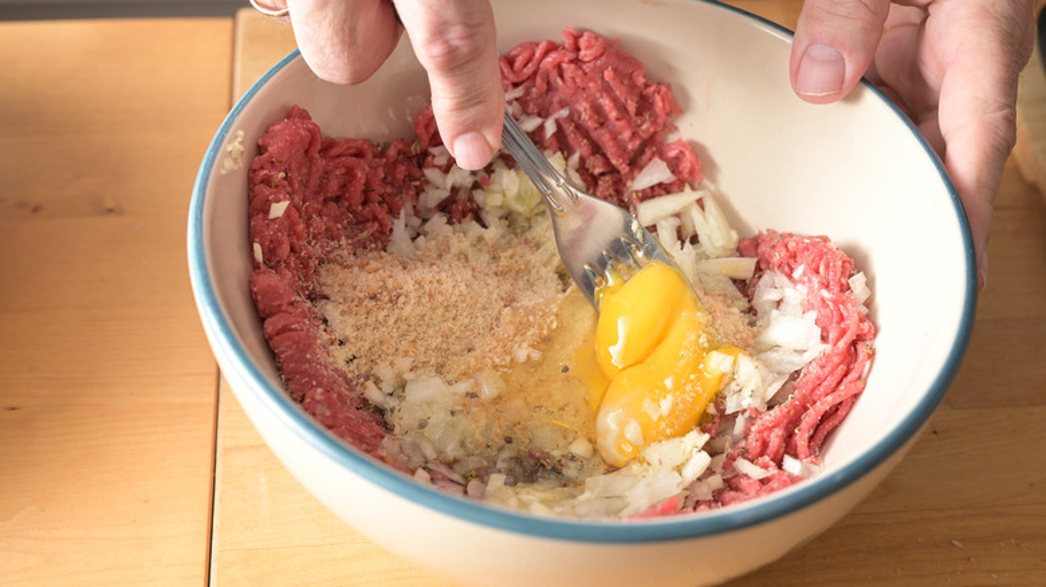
* **the meat mixture near x=506, y=319 distance from the brown breadcrumb pile near x=441, y=304:** 0.018 m
* **Distance (the metal fork near x=585, y=223, the egg yolk near x=651, y=361):** 0.046 m
* **range to the metal fork:** 0.390 m
